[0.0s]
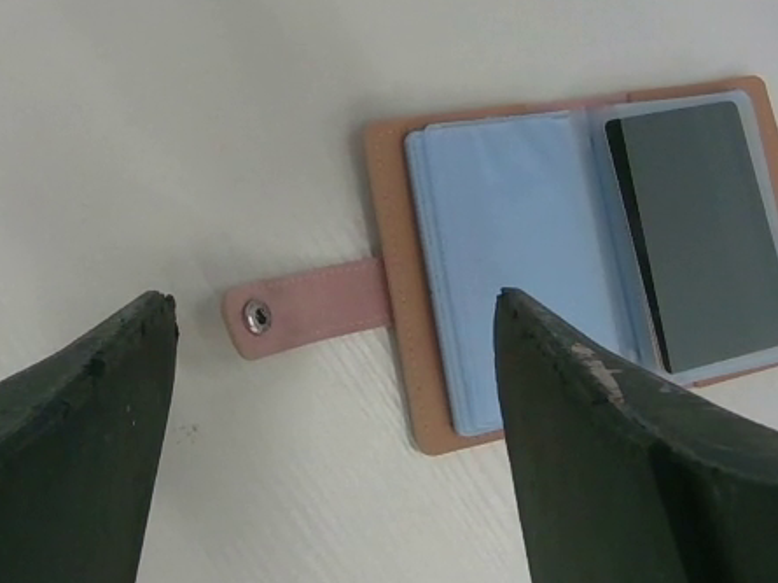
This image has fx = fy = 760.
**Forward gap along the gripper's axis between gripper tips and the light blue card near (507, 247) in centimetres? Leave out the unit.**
6.3

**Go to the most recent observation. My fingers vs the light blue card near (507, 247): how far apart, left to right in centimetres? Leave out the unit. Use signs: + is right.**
5.5

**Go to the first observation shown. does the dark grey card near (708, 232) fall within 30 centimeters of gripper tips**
Yes.

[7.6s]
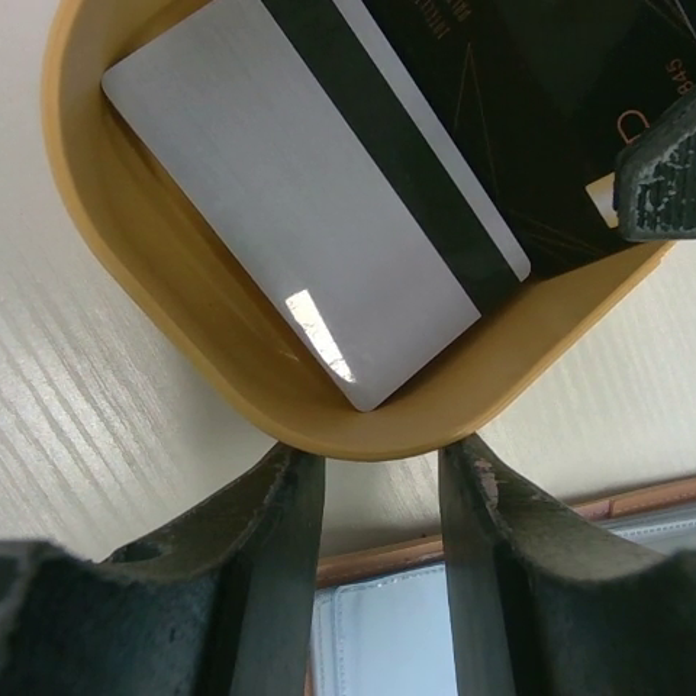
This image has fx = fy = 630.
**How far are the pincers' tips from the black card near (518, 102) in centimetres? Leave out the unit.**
8.0

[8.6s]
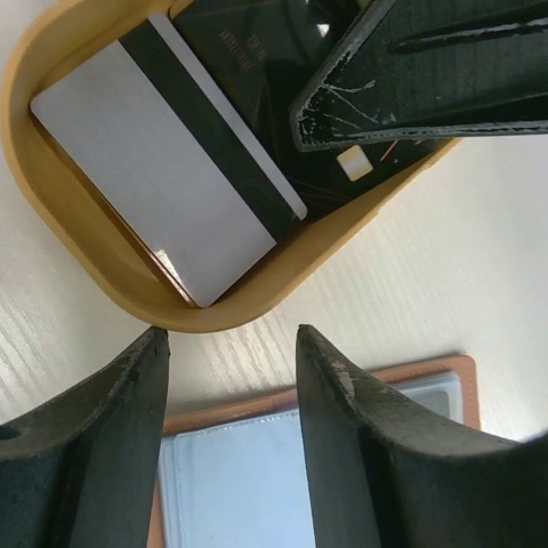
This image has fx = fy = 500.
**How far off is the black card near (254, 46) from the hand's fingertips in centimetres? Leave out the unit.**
10.2

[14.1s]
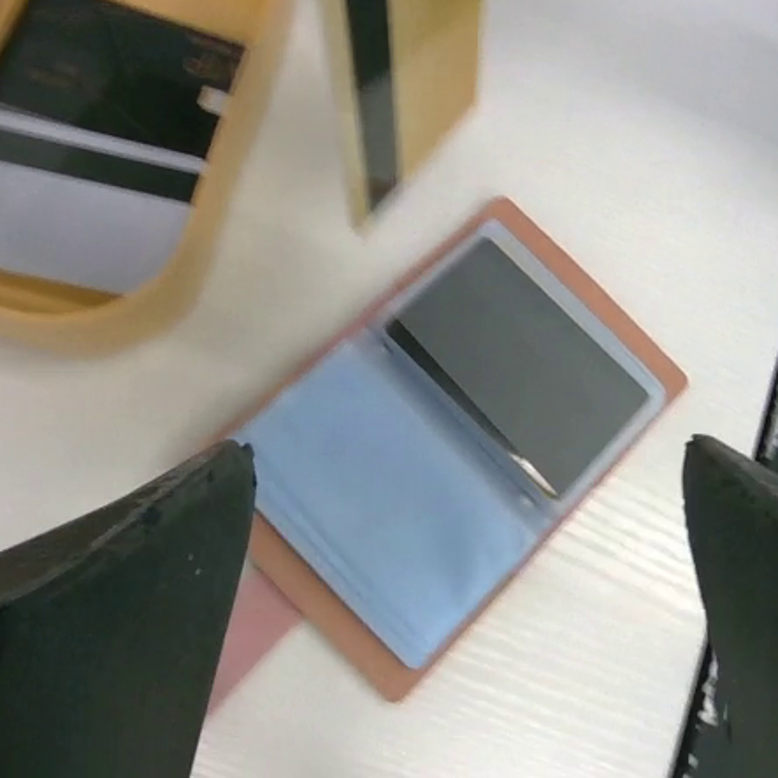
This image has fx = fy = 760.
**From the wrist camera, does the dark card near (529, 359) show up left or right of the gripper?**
right

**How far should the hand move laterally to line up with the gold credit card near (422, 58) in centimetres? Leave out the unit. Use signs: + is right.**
-0.9

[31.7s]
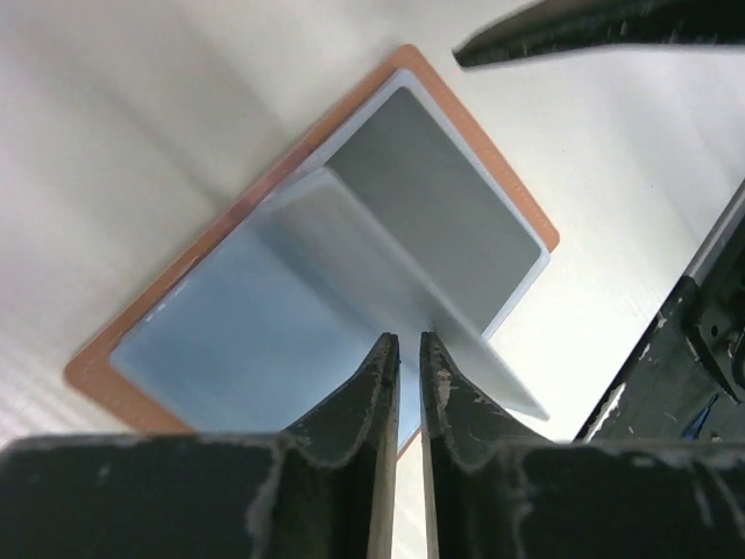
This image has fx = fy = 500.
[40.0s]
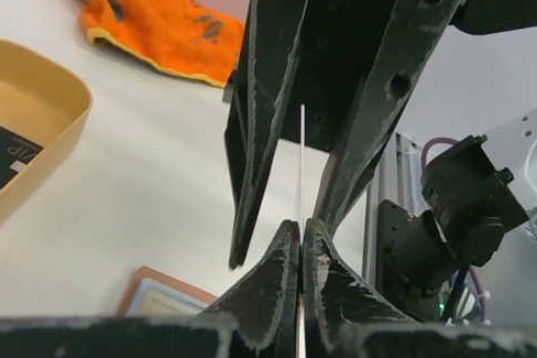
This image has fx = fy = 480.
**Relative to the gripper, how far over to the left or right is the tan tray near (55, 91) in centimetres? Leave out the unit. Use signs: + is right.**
-19.6

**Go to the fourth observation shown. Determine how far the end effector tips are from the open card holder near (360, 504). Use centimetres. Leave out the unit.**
11.0

